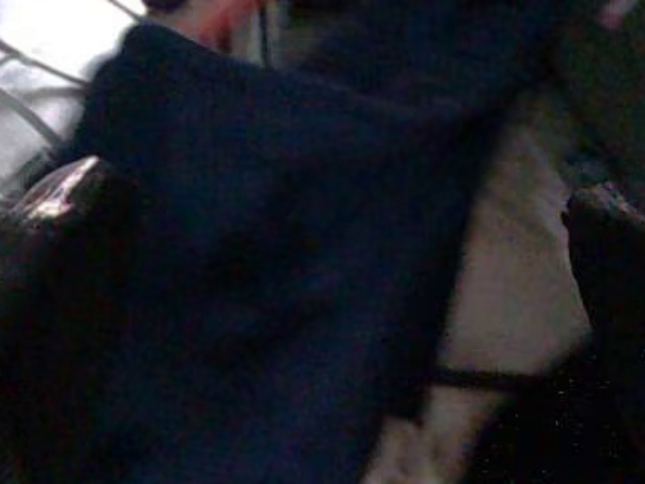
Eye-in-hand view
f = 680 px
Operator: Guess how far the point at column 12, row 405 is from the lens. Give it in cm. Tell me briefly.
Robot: Maybe 6.4 cm.
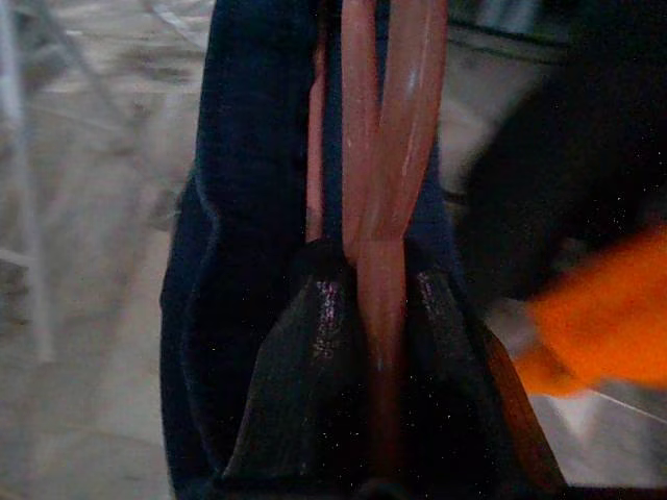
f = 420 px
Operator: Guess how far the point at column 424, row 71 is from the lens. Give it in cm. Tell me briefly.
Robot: Maybe 6.2 cm.
